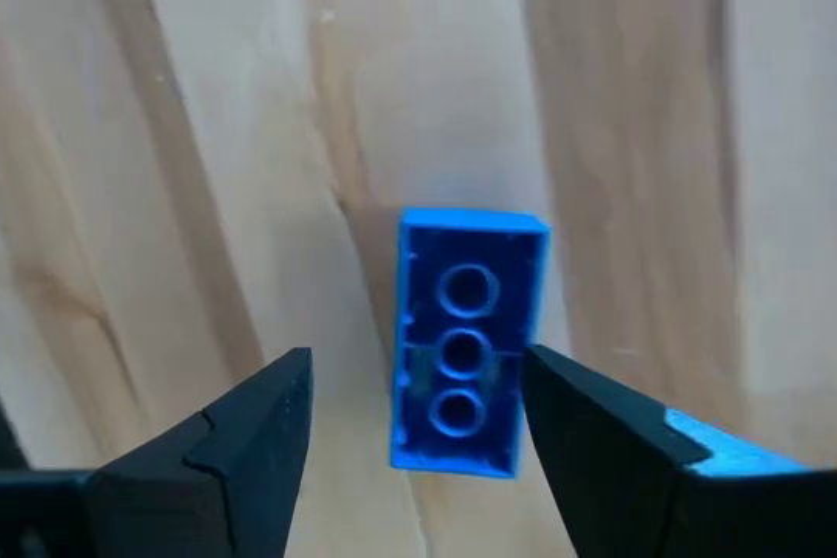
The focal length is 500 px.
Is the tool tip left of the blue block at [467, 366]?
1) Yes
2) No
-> 1) Yes
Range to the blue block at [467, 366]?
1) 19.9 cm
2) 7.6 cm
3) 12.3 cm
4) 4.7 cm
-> 3) 12.3 cm
